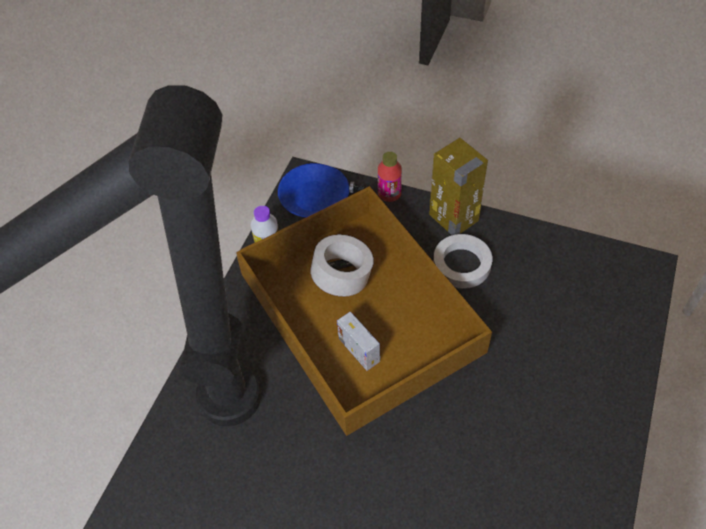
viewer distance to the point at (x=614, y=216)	2.51 meters
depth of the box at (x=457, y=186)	1.43 meters
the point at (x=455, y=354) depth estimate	1.32 meters
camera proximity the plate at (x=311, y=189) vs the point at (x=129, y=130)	The plate at (x=311, y=189)
